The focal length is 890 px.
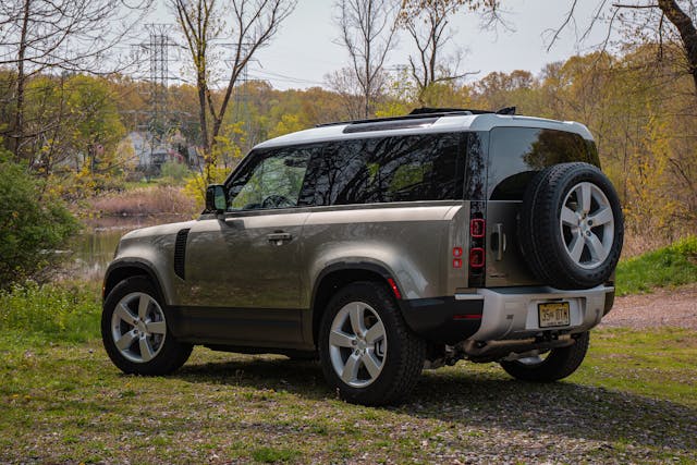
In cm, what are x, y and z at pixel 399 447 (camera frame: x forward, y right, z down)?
(504, 29, 121)

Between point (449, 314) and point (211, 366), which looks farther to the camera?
point (211, 366)

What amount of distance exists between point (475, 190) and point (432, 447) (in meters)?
1.79

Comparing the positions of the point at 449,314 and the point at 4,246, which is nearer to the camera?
the point at 449,314

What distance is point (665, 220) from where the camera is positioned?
81.6 ft

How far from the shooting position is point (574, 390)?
7.02 m

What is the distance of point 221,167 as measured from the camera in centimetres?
2733

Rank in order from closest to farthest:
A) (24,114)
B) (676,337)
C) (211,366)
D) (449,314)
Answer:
(449,314), (211,366), (676,337), (24,114)

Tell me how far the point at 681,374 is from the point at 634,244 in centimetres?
1403

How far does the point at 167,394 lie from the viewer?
22.1 ft

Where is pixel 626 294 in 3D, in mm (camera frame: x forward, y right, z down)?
(17594, 5474, 1221)

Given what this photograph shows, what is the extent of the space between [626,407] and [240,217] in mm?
3381

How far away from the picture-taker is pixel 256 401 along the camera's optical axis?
6.41 m

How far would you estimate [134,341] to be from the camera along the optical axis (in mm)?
8094

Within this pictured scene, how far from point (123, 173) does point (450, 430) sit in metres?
17.9

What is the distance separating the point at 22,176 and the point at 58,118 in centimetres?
144

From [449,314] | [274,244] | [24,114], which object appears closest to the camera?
[449,314]

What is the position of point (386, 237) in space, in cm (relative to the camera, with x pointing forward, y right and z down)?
(622, 26, 4)

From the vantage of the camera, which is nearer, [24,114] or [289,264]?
[289,264]

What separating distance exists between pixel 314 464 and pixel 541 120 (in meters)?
3.22

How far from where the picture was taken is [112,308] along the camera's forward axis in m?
8.17

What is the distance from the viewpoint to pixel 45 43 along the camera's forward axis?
11.8m

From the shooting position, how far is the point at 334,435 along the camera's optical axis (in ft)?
17.4
